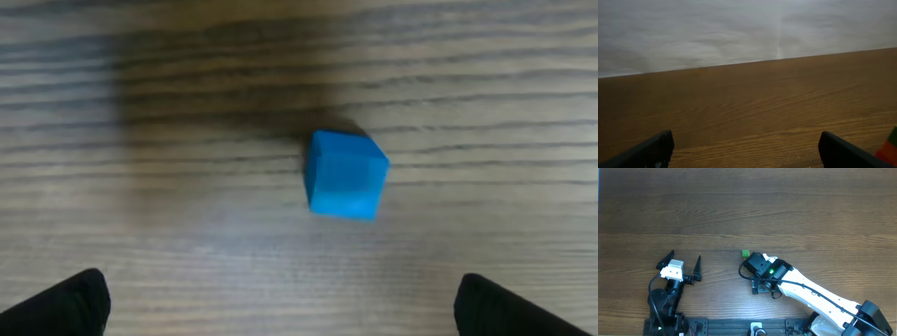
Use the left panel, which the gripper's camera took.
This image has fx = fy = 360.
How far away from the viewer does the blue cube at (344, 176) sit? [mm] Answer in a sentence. The blue cube at (344, 176) lies at roughly 130 millimeters from the camera.
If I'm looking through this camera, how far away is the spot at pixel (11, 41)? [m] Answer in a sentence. The estimated depth of the spot at pixel (11, 41) from the camera is 0.126 meters.
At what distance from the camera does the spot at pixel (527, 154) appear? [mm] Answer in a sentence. Seen from the camera, the spot at pixel (527, 154) lies at a depth of 163 millimeters.
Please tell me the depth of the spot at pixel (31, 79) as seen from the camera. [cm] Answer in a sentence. The spot at pixel (31, 79) lies at roughly 13.2 centimeters from the camera.
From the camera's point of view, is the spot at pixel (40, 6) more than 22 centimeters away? No.
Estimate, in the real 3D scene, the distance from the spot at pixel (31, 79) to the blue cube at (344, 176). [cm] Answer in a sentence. Taking depth into account, the spot at pixel (31, 79) and the blue cube at (344, 176) are 12.5 centimeters apart.
